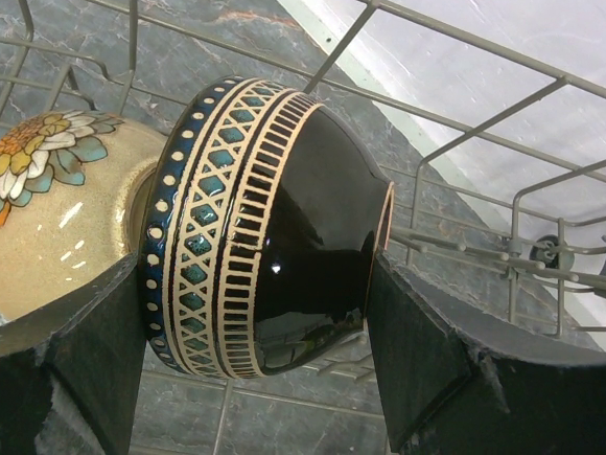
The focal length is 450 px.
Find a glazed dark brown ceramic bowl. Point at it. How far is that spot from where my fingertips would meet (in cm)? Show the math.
Where the fingertips would meet: at (259, 256), depth ≈ 15.0 cm
Glazed dark brown ceramic bowl: at (264, 232), depth ≈ 11.9 cm
Forward = object depth − fingertip depth = 11.9 − 15.0 = -3.1 cm
Right of the fingertips ≈ 0.2 cm
Down from the fingertips ≈ -1.0 cm
Straight-line distance = √(forward² + right² + down²) = √((-3.1)² + 0.2² + (-1.0)²) = 3.3 cm
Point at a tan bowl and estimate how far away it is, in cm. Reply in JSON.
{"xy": [59, 192], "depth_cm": 17.7}
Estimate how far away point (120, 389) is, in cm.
10.5
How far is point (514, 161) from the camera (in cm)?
37.9
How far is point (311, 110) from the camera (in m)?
0.14
